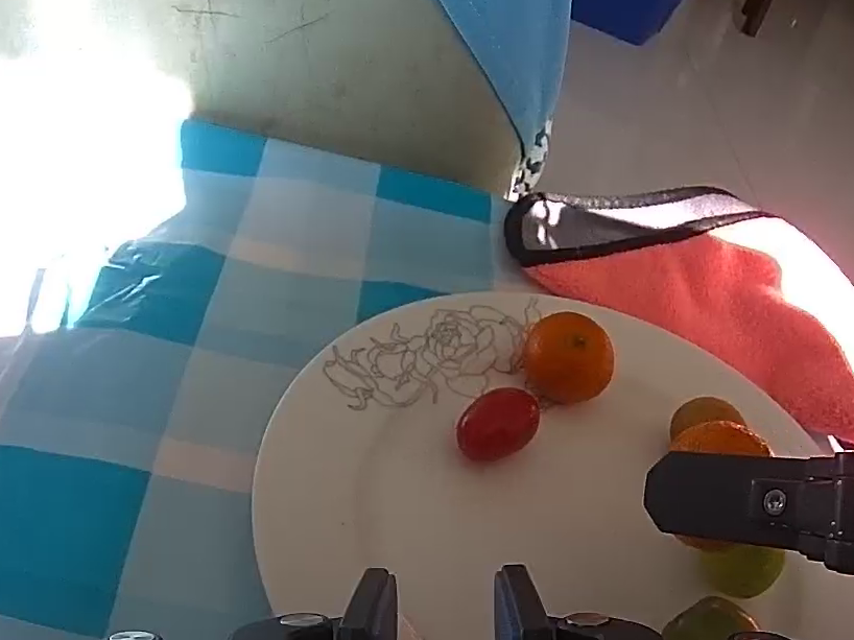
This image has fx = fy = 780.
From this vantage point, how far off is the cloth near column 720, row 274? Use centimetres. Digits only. 33.5
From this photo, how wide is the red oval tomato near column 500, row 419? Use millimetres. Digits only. 28
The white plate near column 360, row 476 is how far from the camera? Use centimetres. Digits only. 22.8
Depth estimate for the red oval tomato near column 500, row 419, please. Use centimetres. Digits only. 24.1
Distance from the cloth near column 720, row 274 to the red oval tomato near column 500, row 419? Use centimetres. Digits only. 15.5
